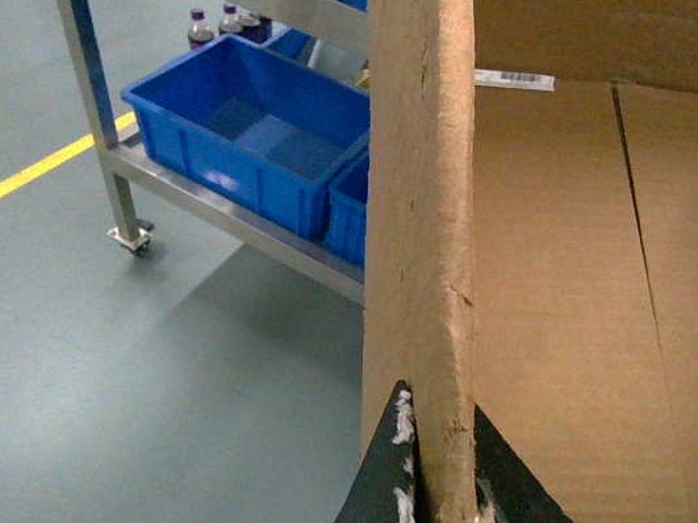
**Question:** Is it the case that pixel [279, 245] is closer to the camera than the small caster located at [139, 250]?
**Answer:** yes

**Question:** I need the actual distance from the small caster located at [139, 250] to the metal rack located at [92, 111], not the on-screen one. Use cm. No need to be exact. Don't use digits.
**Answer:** forty-three centimetres

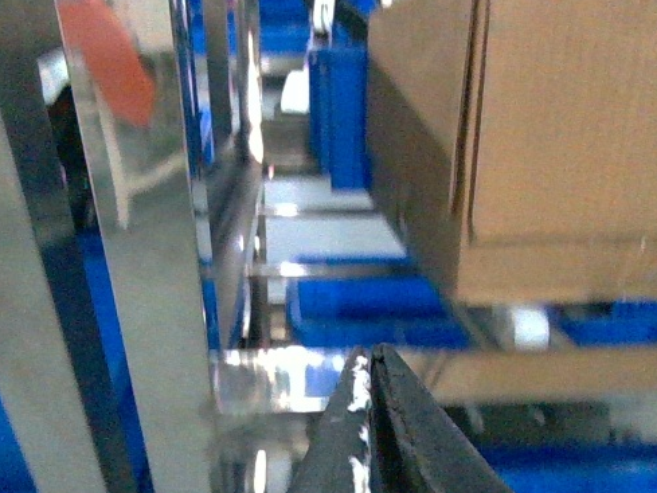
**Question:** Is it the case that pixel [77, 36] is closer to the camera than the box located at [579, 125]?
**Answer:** yes

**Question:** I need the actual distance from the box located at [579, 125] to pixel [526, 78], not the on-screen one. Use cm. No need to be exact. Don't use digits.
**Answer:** four centimetres

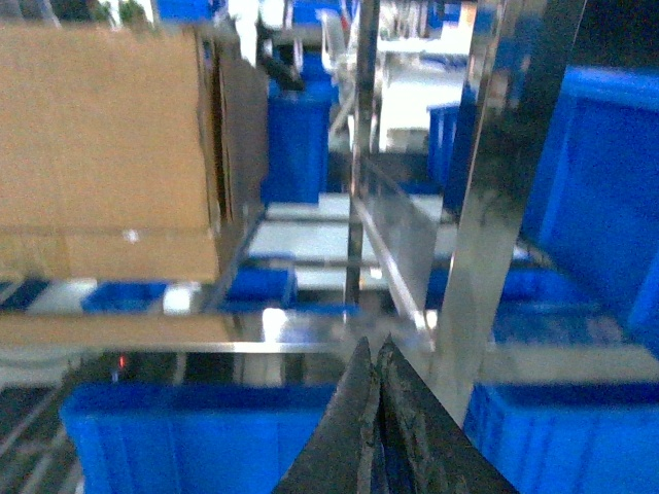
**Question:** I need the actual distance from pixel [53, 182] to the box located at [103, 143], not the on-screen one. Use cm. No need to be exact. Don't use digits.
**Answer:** five centimetres

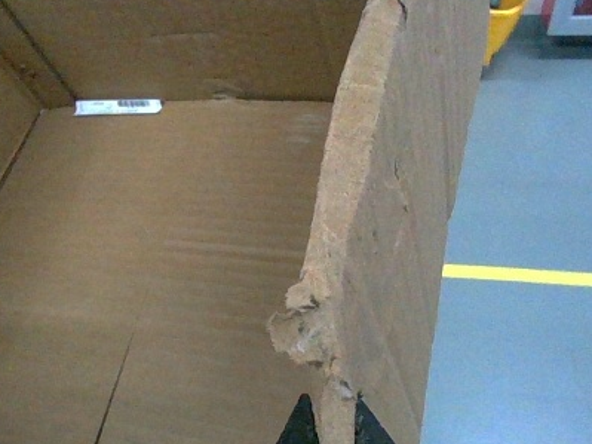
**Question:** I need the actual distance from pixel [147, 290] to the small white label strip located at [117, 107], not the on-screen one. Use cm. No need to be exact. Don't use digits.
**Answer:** fifteen centimetres

